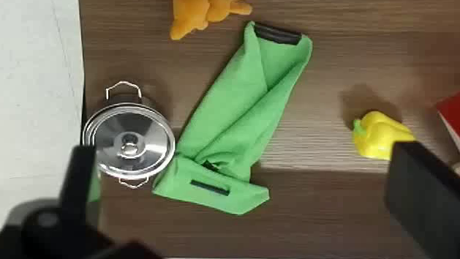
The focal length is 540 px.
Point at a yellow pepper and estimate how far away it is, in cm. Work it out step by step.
Location: (378, 132)
Edge pixels: (357, 150), (395, 121)
Span in the image = √((395 - 357)² + (150 - 121)²) = 48 px
Real span ≈ 5.1 cm
Depth = focal length × real span / span in the image = 540 × 5.1 / 48 = 57.4 cm
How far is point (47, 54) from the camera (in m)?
1.363
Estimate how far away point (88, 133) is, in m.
0.617
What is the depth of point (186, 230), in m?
0.715
